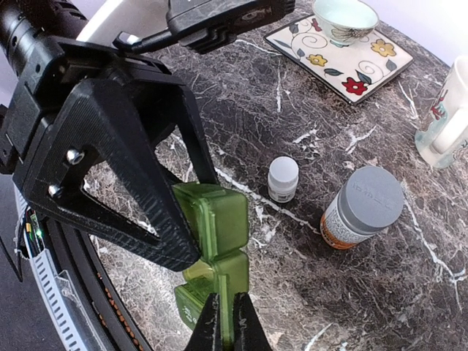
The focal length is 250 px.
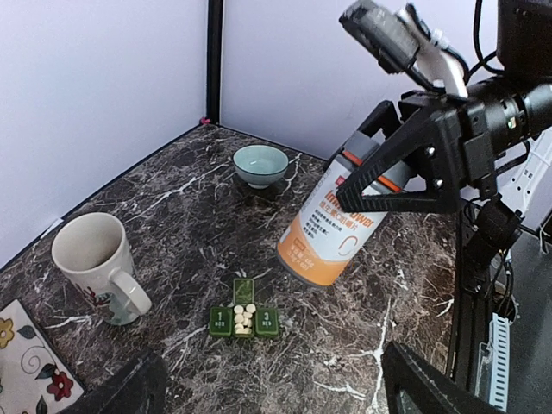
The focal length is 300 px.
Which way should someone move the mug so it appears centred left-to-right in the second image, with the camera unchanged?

right

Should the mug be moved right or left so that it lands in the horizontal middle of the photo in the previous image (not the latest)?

left

